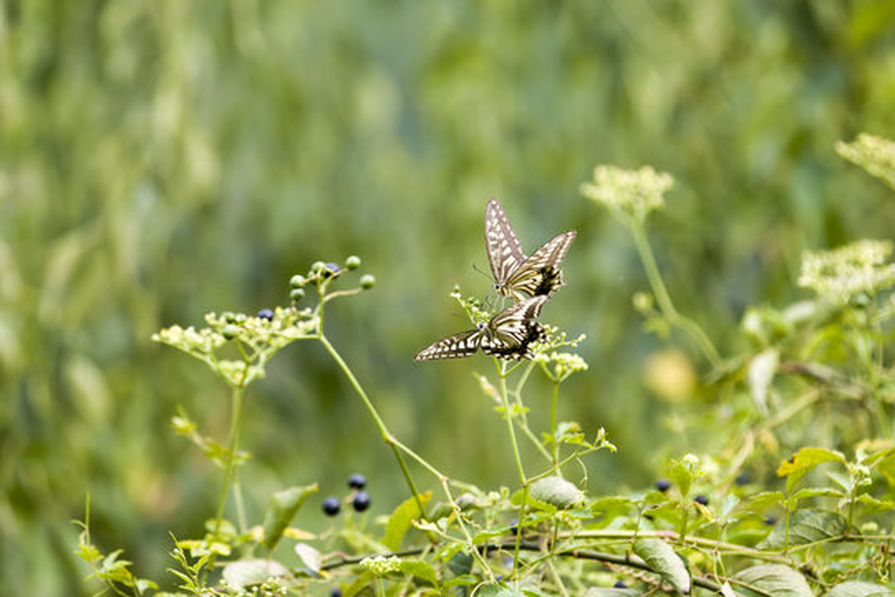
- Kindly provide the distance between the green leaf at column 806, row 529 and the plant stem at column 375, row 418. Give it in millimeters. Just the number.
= 268
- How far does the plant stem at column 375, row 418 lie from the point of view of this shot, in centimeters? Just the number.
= 87.2
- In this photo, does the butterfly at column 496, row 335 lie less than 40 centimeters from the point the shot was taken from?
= no
